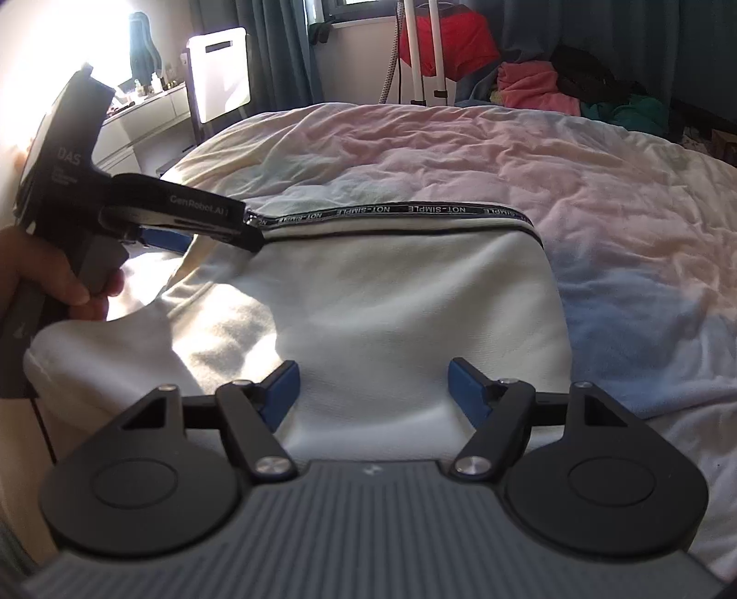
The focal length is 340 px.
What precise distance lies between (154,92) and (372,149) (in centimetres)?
152.7

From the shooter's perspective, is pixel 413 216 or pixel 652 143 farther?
pixel 652 143

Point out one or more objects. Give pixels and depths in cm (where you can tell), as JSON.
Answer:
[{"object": "cream garment", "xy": [391, 313]}, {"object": "white dresser", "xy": [137, 119], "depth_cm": 96.7}]

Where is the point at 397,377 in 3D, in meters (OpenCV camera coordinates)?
(0.009, 0.038, 0.144)

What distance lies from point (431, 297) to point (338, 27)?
5.667 ft

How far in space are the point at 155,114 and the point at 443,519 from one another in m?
1.525

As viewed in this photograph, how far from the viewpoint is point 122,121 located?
0.906 metres

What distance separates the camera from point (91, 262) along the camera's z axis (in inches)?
6.14

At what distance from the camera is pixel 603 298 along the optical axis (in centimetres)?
21.1

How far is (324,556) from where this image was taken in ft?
0.123

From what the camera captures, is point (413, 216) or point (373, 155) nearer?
point (413, 216)

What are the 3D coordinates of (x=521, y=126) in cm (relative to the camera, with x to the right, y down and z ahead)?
(21.2, -23.5, 42.8)

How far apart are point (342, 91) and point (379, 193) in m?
1.517

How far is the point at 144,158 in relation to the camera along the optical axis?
121.6cm

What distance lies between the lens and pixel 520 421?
0.235 ft

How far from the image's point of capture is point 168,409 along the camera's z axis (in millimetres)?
71

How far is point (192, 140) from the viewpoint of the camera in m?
1.659

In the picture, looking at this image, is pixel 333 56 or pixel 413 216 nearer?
pixel 413 216
